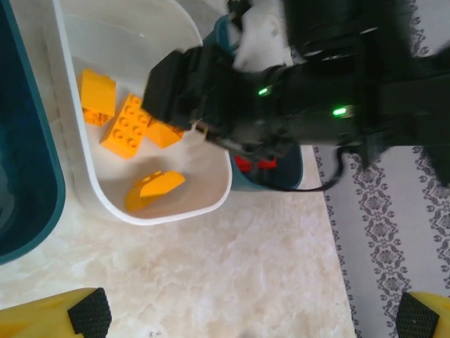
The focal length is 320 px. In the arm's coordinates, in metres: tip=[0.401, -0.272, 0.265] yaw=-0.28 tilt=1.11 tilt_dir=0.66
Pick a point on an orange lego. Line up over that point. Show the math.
Orange lego: at (97, 88)
Where the gripper would land: (12, 304)
Offset right in the image ≈ 0.014 m
Offset up in the image ≈ 0.192 m
Image right, in the arm's axes = (cos(yaw), sin(yaw)) = (cos(-0.28), sin(-0.28)) = (0.961, -0.276)
Image up, in the arm's axes = (-sin(yaw), cos(yaw)) = (0.276, 0.961)
Move = offset right · image right + offset up · image up = 0.014 · (0.961, -0.276) + 0.192 · (0.276, 0.961) = (0.066, 0.181) m
Target = tip + move = (0.401, -0.272) + (0.066, 0.181) = (0.467, -0.091) m
Length of the move = √(0.066² + 0.181²) = 0.193 m
Lined up to begin with (within 0.02 m)? 0.193 ≥ 0.02, so no
